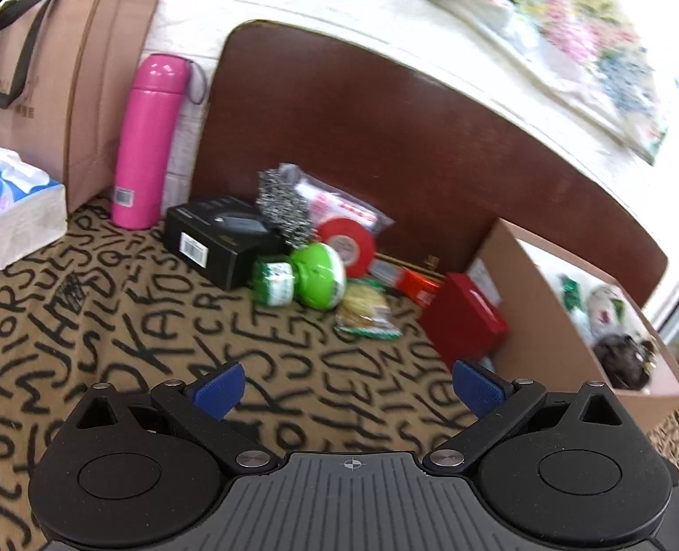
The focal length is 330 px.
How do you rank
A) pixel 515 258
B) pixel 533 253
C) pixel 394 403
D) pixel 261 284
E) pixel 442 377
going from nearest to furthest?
pixel 394 403 → pixel 261 284 → pixel 442 377 → pixel 515 258 → pixel 533 253

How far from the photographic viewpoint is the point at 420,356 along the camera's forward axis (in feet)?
1.012

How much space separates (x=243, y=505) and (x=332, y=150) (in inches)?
13.71

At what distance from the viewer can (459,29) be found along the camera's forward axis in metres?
0.280

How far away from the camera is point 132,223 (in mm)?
312

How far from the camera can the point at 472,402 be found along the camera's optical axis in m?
0.113

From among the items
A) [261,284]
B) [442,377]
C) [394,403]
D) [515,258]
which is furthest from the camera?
[515,258]

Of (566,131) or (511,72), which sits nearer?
(511,72)

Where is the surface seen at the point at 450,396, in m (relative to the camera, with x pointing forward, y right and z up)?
(0.276, 0.102, -0.111)

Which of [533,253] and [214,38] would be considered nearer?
[214,38]

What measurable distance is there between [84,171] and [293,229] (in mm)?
251

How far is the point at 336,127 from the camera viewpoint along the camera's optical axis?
1.087 ft

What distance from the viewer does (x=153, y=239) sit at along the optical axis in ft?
0.971

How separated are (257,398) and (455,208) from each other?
0.310m

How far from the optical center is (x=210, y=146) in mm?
337

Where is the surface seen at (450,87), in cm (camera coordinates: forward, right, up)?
(30.5, 12.0, 20.8)

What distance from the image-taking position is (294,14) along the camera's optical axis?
0.886 feet

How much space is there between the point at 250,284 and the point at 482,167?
0.961 ft

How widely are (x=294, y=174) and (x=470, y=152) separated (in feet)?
0.664

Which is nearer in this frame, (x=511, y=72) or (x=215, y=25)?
(x=215, y=25)

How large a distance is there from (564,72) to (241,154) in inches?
16.03

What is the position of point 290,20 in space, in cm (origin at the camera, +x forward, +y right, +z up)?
(27.3, -5.5, 27.5)

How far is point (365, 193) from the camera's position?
37.3 centimetres
